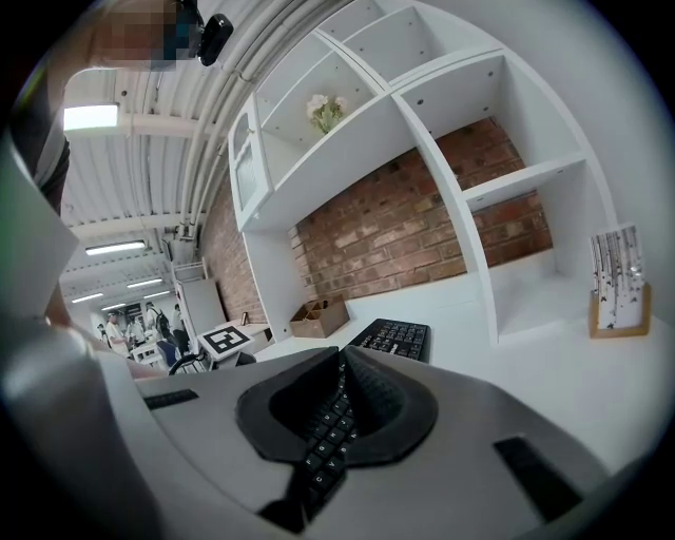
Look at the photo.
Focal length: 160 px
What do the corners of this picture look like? Dark, with heavy vignetting
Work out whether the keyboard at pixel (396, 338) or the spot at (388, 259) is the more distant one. Looks like the spot at (388, 259).
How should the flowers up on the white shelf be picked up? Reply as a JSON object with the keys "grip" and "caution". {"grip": "hold low down at the base, not by the blooms", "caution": "lift gently and keep clear of the shelf edges"}
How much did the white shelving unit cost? The photo gives no way to tell what the shelving unit cost.
